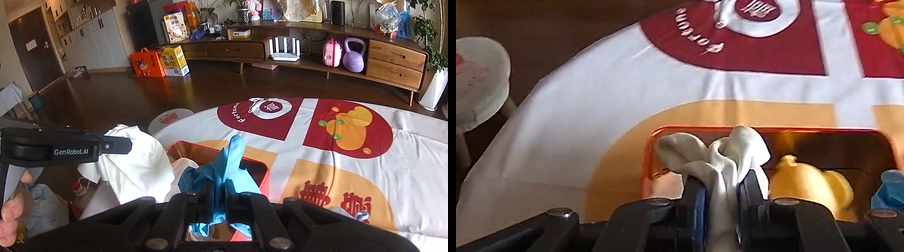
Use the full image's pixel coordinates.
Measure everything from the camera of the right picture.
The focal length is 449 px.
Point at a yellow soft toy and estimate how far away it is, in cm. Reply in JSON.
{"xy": [806, 180], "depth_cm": 29.9}
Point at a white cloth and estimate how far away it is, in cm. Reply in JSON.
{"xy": [720, 153], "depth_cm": 14.2}
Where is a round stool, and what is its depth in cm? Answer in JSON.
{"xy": [457, 81], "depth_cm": 85.0}
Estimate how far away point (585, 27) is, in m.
1.32
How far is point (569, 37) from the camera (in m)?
1.28
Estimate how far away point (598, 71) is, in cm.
45.0
